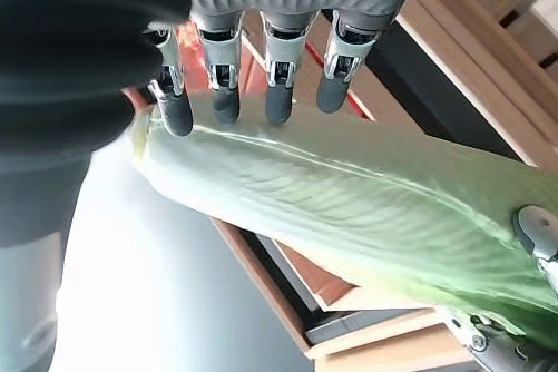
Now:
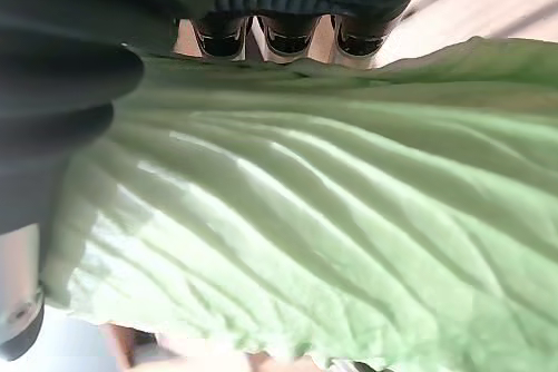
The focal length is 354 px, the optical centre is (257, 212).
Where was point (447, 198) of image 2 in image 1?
out of view
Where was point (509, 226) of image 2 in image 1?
out of view
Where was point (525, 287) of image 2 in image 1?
out of view
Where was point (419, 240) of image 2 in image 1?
out of view
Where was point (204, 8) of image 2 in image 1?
on the gripper
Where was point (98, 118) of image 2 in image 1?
on the gripper
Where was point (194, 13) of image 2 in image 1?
on the gripper
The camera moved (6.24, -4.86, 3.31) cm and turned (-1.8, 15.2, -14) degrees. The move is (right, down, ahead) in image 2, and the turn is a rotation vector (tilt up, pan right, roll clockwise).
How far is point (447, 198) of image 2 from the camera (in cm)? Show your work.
In image 1: out of view, so can't triangulate
Depth by eye: about 9.0 cm
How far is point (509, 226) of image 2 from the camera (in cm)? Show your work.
In image 1: out of view, so can't triangulate
Depth by eye: about 8.8 cm
